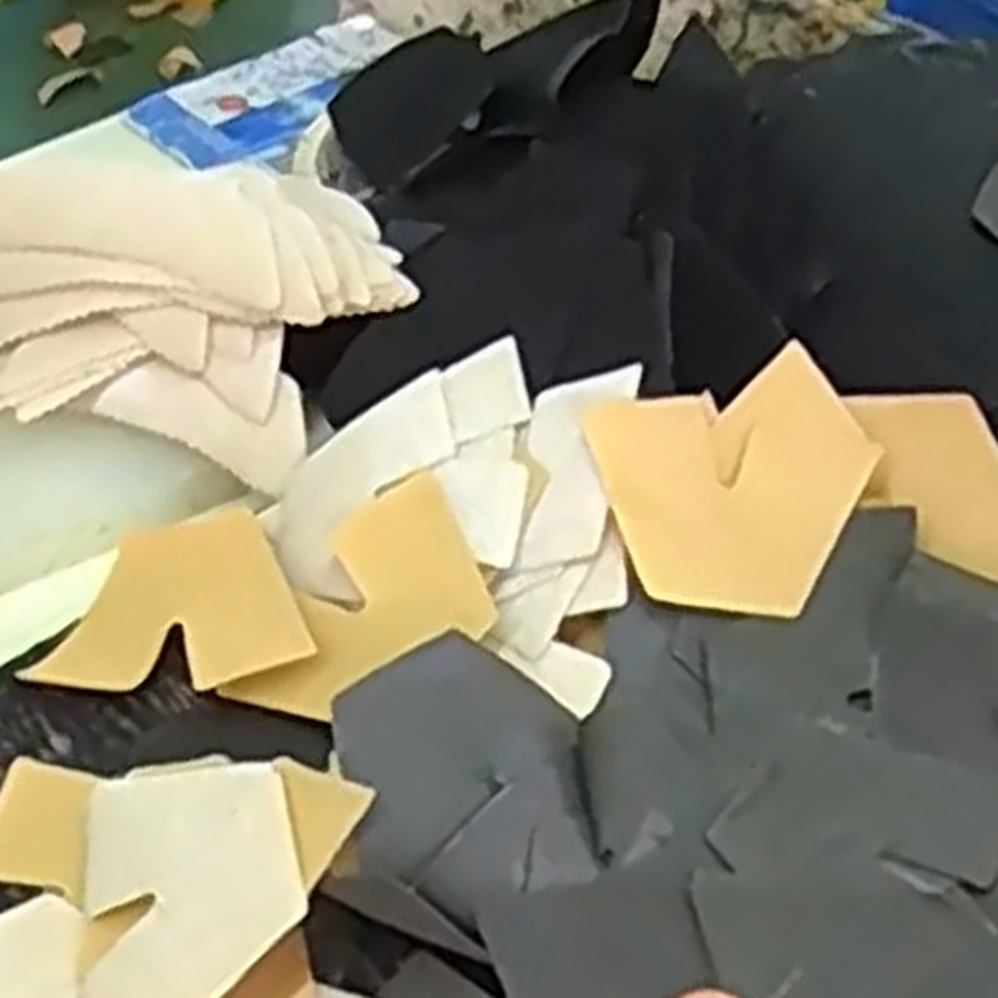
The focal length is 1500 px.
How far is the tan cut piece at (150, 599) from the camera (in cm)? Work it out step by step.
Opposite edges: (24, 679), (292, 588)
Actual size ≈ 8.0 cm
Apparent size = √((292 − 24)² + (679 − 588)²) = 283 px
Depth = focal length × actual size / apparent size = 1500 × 8.0 / 283 = 42.4 cm
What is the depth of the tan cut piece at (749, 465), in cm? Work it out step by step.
Opposite edges: (618, 532), (879, 450)
Actual size ≈ 7.6 cm
Apparent size = √((879 − 618)² + (532 − 450)²) = 274 px
Depth = focal length × actual size / apparent size = 1500 × 7.6 / 274 = 41.6 cm
